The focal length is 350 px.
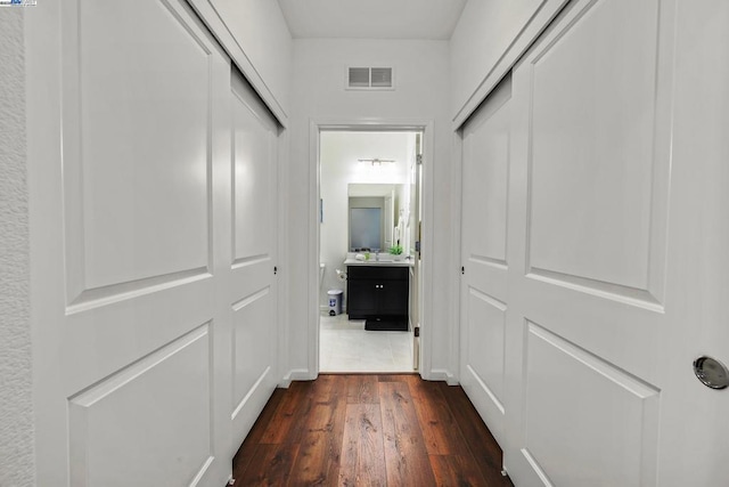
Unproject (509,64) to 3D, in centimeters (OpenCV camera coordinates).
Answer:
(65, -81, 156)

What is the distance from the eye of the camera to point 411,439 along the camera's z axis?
6.03 feet

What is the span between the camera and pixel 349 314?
170 inches

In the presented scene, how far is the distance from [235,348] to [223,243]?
0.55 metres

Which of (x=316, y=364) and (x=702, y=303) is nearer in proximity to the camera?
(x=702, y=303)

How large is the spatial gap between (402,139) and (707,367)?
4.50 m

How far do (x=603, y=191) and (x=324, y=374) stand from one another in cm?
229

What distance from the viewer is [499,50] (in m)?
1.66

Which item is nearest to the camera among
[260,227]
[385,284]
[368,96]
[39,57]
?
[39,57]

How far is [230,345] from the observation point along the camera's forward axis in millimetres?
1562

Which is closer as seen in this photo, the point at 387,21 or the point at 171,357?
the point at 171,357

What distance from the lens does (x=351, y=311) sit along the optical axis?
14.0 ft

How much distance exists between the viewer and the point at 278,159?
7.81ft

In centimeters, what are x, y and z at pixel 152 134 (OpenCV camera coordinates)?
(-60, -31, 97)

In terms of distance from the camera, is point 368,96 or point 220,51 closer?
point 220,51

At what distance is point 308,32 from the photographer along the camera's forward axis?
8.09ft

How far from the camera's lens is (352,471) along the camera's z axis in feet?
5.20

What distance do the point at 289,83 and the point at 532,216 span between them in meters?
1.93

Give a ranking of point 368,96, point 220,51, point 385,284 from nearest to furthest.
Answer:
point 220,51 < point 368,96 < point 385,284

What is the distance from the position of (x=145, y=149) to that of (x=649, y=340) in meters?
1.36

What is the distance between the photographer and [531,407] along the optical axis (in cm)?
140

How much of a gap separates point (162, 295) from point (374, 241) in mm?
3933

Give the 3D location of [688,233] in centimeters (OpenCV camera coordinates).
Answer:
(66, -2, 71)
